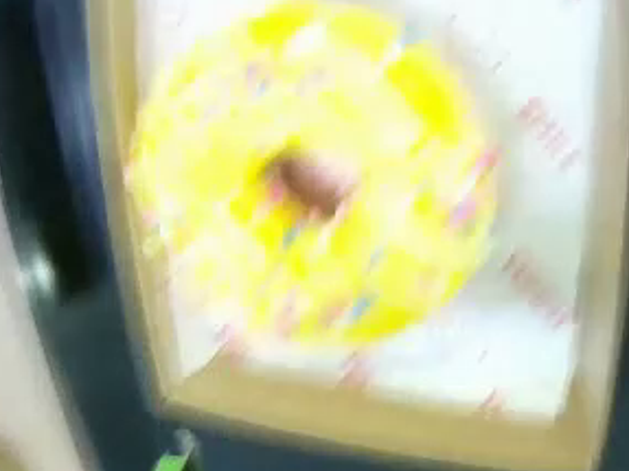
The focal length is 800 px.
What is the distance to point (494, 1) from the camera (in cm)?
18.3

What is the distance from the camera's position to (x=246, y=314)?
0.206 m

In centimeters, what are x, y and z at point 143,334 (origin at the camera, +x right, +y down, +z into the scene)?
(-6.3, 3.5, 28.4)

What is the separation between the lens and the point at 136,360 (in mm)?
290

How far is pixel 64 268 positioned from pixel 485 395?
14.9 cm

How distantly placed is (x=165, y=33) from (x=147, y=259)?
0.209 ft

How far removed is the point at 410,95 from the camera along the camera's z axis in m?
0.174

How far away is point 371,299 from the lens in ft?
0.634

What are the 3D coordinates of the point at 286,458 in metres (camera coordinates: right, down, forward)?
(-0.011, 0.079, 0.276)

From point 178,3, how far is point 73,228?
97 mm

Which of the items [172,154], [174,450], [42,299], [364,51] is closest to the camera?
[364,51]

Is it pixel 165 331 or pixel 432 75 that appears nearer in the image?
pixel 432 75

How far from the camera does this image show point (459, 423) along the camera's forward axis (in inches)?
8.54

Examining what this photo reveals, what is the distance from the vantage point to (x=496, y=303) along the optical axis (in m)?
0.213

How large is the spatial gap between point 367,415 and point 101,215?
116 millimetres

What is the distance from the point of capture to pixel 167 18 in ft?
0.703

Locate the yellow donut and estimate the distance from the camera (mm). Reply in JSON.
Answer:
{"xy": [303, 176], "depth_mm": 191}

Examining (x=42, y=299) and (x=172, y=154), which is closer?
(x=172, y=154)
